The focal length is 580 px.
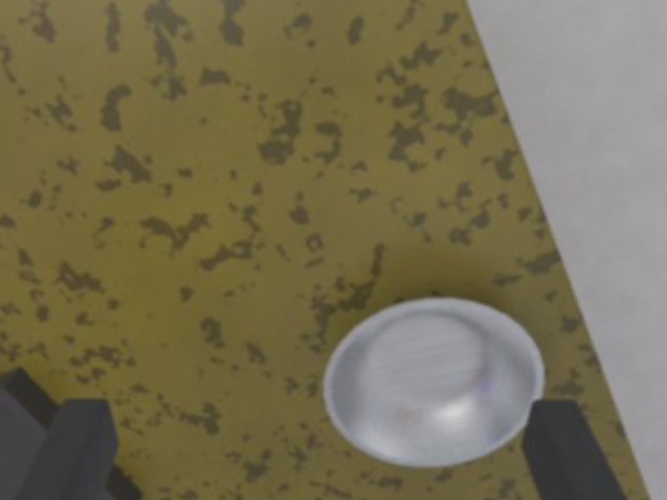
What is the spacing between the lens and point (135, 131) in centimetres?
19.8

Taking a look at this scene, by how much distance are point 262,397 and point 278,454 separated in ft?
0.117

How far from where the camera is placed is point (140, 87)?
19.1cm

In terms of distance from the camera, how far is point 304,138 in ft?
0.654

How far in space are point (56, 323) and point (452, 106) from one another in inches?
7.08

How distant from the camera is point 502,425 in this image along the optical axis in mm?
238

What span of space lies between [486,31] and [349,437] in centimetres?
68.5

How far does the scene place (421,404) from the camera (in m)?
0.251

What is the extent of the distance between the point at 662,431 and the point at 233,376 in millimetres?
1138

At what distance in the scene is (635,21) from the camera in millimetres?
772

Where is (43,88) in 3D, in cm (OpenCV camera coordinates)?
(-9.8, -5.4, 19.1)

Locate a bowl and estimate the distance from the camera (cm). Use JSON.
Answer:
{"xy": [433, 381], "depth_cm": 24.6}

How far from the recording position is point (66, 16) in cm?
18.0

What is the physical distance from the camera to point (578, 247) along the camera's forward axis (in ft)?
3.063

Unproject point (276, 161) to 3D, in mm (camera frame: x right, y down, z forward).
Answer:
(-20, -31, 203)
